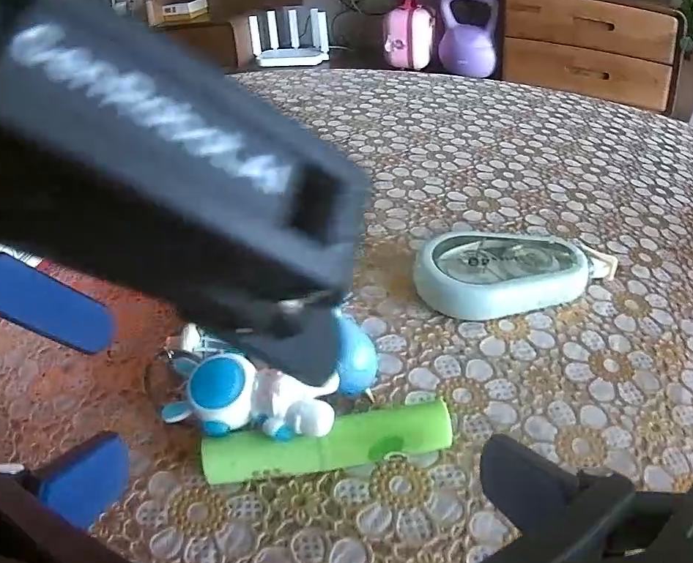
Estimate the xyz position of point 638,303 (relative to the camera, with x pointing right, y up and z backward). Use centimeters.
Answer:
(14.0, -0.9, -23.4)

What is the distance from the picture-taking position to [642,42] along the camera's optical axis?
1247 mm

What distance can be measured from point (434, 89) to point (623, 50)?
1166mm

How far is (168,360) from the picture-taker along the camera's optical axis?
7.20 inches

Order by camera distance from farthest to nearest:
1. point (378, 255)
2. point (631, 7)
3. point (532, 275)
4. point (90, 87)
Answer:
1. point (631, 7)
2. point (378, 255)
3. point (532, 275)
4. point (90, 87)

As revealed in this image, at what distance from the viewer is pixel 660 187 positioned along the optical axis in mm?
325

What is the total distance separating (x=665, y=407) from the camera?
0.607 feet

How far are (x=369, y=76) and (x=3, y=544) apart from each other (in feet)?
1.691

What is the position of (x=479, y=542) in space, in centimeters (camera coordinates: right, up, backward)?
(4.2, -7.9, -15.0)

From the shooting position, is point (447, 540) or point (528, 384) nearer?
point (447, 540)

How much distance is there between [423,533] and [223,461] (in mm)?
66

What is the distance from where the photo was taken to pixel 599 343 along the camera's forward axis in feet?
0.703

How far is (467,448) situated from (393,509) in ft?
0.115

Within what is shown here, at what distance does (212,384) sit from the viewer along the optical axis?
6.53 inches

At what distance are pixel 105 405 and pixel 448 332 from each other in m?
0.144

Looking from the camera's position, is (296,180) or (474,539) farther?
(474,539)

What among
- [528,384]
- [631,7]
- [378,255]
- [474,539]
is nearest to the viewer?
[474,539]

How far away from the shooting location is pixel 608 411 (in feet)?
0.612

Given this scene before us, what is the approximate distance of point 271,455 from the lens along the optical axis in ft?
0.529

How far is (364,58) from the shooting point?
1.710 m

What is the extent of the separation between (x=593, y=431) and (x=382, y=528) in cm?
8.5

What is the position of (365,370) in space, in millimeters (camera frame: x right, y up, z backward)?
(7, -30, -184)
